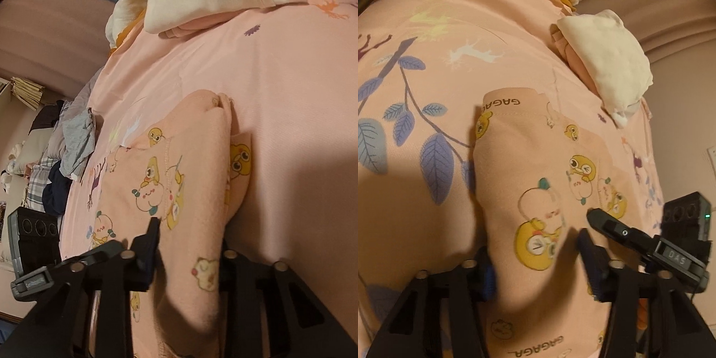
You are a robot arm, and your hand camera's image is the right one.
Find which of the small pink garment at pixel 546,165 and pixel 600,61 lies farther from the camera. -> pixel 600,61
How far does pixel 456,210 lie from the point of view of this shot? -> 9.1 centimetres
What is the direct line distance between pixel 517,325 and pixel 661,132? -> 119.5 centimetres
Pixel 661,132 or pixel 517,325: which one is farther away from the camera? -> pixel 661,132
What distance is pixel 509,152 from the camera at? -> 9.8 centimetres
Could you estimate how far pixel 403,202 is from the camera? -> 7.1 centimetres
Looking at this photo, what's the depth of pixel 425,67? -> 9.6 centimetres
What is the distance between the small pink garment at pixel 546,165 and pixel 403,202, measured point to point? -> 9.1 centimetres
